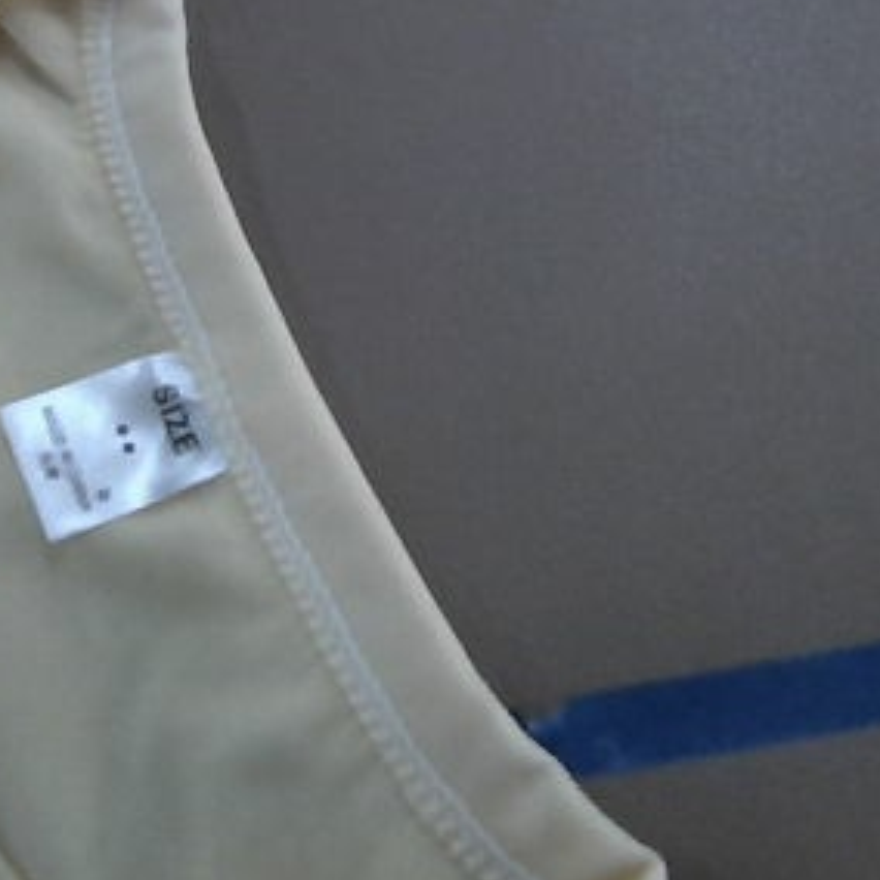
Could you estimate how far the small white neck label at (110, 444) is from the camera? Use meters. Roughly 0.197m.
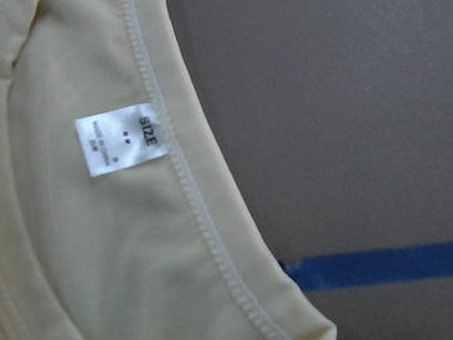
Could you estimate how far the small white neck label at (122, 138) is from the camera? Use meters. Roughly 0.189m.
